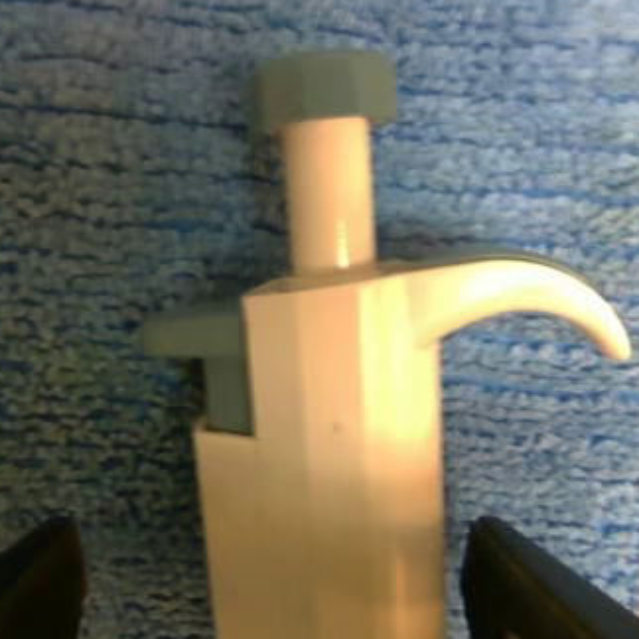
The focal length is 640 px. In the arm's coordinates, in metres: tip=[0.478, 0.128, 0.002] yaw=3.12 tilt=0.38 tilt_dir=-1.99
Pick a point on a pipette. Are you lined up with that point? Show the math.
Pipette: pixel (320, 478)
Going straight down, the gripper lands at: (258, 558)
Gap right in the picture ≈ 0.007 m
Gap up in the picture ≈ 0.019 m
Picture right, in the arm's axes = (cos(yaw), sin(yaw)) = (cos(3.12), sin(3.12)) = (-1.000, 0.022)
Picture up, in the arm's axes = (-sin(yaw), cos(yaw)) = (-0.022, -1.000)
Move = gap right × picture right + gap up × picture up = 0.007 × (-1.000, 0.022) + 0.019 × (-0.022, -1.000) = (-0.007, -0.019) m
Goal = tip + move = (0.478, 0.128) + (-0.007, -0.019) = (0.471, 0.109) m
Distance to move = √((-0.007)² + (-0.019)²) = 0.02025 m
Lined up (within 0.02 m)? 0.02025 ≥ 0.02, so no
